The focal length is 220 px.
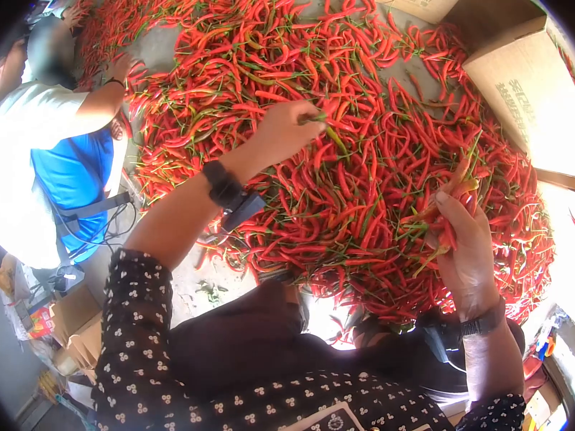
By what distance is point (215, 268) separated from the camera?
535 millimetres

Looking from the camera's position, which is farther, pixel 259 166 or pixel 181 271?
pixel 181 271

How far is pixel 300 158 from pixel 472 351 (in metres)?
0.412

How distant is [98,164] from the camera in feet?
1.353

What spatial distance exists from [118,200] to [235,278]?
1.235ft

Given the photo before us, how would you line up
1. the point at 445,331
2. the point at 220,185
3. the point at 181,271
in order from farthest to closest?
the point at 181,271 > the point at 220,185 > the point at 445,331

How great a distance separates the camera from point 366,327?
48.7 centimetres

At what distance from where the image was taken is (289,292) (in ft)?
1.455

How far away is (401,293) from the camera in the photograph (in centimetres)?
39.4

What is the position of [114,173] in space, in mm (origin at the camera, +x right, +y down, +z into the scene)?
(-515, -133, 502)

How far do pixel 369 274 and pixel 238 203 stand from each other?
28.5 cm

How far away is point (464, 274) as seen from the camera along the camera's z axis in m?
0.152

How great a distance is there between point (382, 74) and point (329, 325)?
622mm

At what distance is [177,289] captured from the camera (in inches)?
22.75

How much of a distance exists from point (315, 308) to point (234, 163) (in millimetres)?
420

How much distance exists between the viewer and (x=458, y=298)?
163 millimetres

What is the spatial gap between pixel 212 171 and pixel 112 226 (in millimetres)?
495

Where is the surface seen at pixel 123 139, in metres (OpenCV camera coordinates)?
(-0.470, -0.228, 0.479)

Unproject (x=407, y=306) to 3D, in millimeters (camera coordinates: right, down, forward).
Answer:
(251, 188, 386)

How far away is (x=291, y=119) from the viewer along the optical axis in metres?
0.265

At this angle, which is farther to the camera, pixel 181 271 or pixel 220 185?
pixel 181 271

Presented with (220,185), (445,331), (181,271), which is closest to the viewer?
(445,331)
